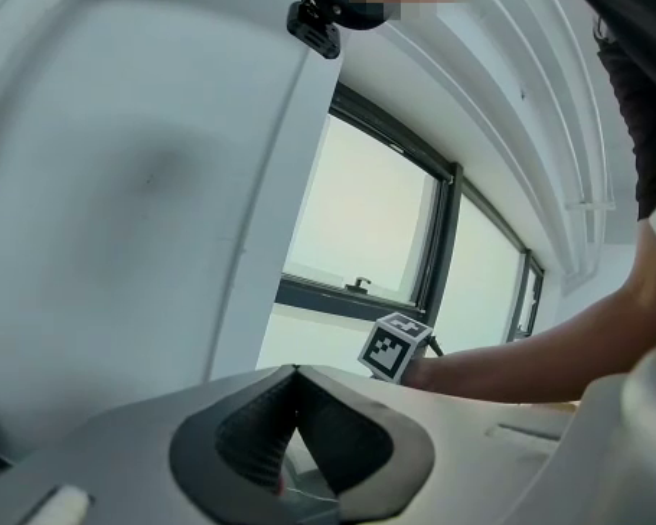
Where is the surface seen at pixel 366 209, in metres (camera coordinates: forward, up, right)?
(0.963, 0.235, 0.176)

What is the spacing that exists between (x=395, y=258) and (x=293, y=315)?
1.896ft

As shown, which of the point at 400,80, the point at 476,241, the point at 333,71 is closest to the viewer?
the point at 333,71

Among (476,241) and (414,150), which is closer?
(414,150)

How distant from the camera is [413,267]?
45.06 inches

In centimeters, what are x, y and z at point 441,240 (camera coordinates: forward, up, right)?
(111.6, 11.7, 60.8)

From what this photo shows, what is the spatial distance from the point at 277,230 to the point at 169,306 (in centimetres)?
26.8

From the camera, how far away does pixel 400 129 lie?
95.2cm

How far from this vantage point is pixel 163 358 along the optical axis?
0.350 metres

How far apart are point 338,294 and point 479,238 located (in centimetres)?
123.7

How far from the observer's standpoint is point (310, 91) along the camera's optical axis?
430 mm

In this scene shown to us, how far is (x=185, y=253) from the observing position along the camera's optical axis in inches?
14.24

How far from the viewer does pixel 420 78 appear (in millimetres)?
664

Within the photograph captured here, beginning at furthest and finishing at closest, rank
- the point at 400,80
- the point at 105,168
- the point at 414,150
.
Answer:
1. the point at 414,150
2. the point at 400,80
3. the point at 105,168

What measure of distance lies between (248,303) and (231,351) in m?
0.109

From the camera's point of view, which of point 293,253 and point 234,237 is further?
point 293,253

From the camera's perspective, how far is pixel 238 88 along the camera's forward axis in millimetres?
370

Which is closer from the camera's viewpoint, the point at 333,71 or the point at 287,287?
the point at 333,71

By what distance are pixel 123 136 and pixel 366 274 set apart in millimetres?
973

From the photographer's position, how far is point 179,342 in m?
0.365

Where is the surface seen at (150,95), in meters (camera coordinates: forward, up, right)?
(0.285, 0.345, -0.344)

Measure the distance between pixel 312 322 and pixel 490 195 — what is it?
57.59 inches

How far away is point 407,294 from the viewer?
1.133 m
